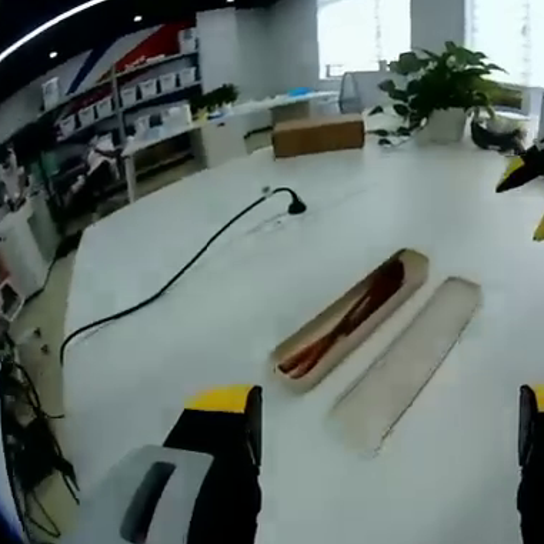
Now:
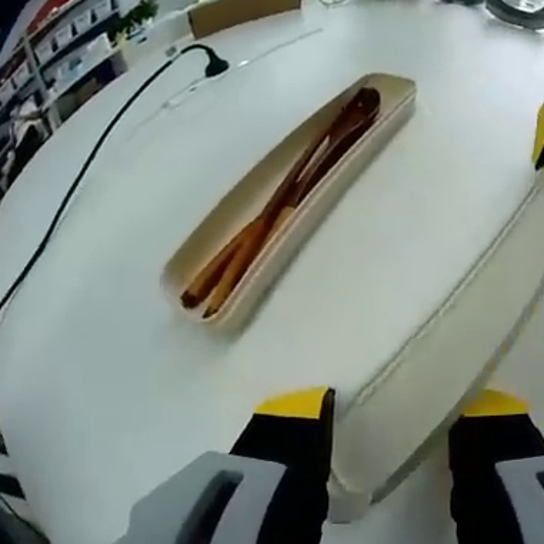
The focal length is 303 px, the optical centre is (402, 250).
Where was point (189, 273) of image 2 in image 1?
[283, 356]
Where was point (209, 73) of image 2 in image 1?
[291, 211]
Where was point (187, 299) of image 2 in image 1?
[281, 368]
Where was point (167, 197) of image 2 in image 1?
[266, 306]
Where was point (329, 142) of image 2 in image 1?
[370, 298]
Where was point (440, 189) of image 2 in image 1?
[430, 333]
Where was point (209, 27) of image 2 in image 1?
[288, 151]
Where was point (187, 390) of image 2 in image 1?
[271, 412]
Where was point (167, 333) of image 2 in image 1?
[264, 383]
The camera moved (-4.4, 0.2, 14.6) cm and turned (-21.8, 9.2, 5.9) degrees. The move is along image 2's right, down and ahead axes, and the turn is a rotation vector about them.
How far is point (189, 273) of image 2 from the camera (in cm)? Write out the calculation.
In image 1: (283, 356)
Lens distortion: too large to triangulate
Depth by eye: about 13.3 cm
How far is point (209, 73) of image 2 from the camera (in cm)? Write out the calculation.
In image 1: (291, 211)
Lens distortion: too large to triangulate
Depth by eye: about 30.4 cm
